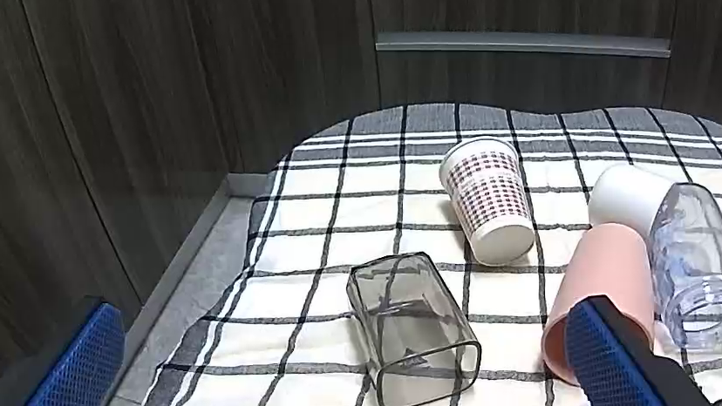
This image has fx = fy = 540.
Operator: In a frame centered on the dotted paper cup located at (483, 184) with image x pointing right, is the x coordinate of the pink cup located at (609, 263) positive or negative?
Robot: Positive.
Operator: Which sideways nudge to the pink cup located at (609, 263) is the risky one with the dotted paper cup located at (483, 184) nearby, left or right from the camera's view?
Robot: Left.
